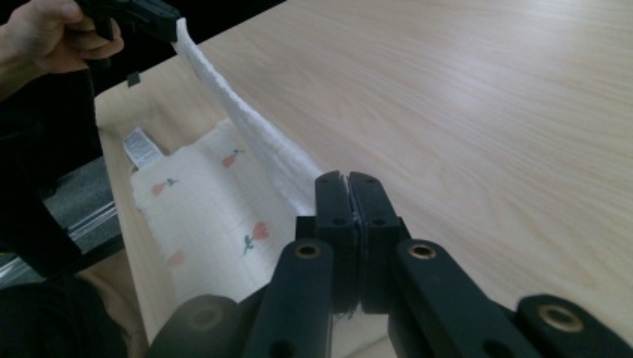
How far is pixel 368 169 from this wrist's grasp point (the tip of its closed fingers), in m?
0.17

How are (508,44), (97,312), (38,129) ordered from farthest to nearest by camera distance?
(38,129), (508,44), (97,312)

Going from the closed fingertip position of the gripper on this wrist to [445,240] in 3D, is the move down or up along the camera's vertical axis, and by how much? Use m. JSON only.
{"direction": "down", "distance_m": 0.034}

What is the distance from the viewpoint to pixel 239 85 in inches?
17.09

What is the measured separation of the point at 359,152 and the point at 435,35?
0.22 m

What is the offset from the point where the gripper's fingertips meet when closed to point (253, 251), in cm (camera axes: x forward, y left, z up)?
(13.8, 5.7, -4.7)

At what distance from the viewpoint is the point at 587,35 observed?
33.4 cm

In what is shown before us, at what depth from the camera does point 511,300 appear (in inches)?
7.35

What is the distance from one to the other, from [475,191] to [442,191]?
0.076 ft

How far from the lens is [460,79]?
33.4 cm

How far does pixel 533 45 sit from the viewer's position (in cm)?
34.4

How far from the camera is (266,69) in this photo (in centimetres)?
44.8

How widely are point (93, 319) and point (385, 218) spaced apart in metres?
0.36

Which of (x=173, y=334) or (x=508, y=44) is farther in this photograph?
(x=508, y=44)

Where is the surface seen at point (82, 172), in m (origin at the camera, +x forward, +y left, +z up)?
(1.666, 1.204, 0.039)

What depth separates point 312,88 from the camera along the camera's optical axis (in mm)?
388

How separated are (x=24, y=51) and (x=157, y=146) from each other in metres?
0.15

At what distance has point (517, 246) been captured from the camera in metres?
0.21

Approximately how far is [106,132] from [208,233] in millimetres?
276

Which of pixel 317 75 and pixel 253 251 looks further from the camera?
pixel 317 75

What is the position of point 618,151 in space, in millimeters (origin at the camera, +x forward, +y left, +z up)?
(236, -222, 21)

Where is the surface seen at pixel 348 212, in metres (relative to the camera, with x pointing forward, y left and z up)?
(0.085, -0.009, -0.009)

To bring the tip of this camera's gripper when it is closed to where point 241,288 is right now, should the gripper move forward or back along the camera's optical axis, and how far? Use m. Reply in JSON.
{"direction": "forward", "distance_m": 0.120}

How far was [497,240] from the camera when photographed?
0.21 meters

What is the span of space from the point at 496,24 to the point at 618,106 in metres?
0.18

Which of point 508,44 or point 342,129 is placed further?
point 508,44

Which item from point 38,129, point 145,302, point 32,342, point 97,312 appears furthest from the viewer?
point 38,129
